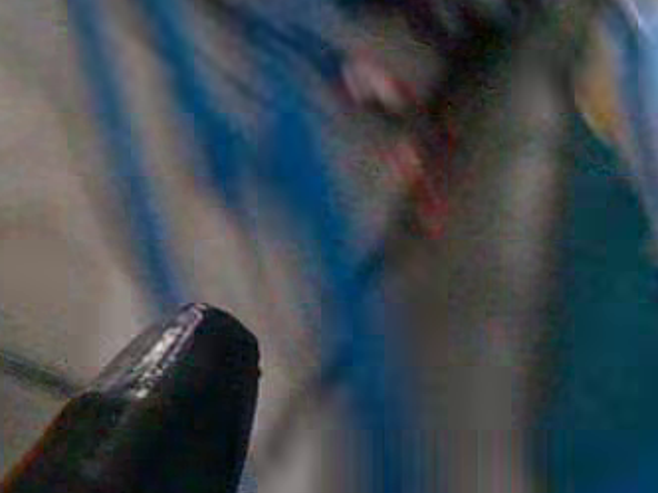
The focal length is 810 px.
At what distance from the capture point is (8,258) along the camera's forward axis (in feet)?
3.112

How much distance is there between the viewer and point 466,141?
2.958ft

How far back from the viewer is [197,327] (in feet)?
0.310

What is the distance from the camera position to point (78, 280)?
0.963 metres

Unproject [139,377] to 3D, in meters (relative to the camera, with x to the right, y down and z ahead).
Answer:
(-0.018, 0.013, 0.081)

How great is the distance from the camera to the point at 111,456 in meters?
0.069

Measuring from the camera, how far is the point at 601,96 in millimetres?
471

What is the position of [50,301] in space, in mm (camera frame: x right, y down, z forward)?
(-299, 63, 929)

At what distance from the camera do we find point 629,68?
439mm

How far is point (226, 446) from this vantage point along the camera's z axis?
89mm

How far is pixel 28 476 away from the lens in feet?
0.225

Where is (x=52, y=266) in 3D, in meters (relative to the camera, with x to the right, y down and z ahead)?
(-0.306, 0.025, 0.962)
